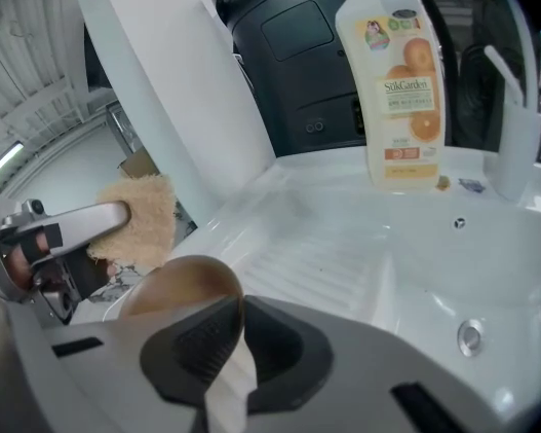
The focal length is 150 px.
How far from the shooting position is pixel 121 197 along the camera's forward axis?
105 millimetres

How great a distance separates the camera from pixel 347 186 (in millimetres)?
243

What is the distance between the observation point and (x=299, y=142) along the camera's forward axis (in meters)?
0.437

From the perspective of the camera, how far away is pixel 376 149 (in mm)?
173

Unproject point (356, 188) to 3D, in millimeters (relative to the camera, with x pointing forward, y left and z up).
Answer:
(232, -136, 43)

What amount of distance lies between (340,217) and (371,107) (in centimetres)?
15.5

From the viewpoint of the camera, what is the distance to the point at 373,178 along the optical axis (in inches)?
8.24

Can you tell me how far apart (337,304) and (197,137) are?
0.327 meters

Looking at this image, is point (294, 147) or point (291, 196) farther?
point (294, 147)

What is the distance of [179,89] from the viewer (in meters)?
0.203

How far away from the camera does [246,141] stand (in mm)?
345

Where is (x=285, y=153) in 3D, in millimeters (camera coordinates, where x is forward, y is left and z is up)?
(479, -52, 199)

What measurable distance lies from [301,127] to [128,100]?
44.5cm

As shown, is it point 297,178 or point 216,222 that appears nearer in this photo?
point 216,222

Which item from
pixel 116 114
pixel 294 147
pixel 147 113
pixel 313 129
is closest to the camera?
pixel 147 113

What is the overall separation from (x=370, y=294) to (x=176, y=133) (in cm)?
35.6

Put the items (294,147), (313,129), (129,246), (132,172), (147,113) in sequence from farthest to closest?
(132,172)
(294,147)
(313,129)
(147,113)
(129,246)

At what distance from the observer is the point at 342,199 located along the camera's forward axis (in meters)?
0.242

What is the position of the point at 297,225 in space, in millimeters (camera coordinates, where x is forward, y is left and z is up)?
(261, -45, -15)

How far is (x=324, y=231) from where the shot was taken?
234 millimetres

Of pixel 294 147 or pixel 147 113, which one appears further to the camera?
pixel 294 147

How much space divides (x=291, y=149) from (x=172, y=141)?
337 mm

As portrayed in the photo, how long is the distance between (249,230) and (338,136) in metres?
0.348
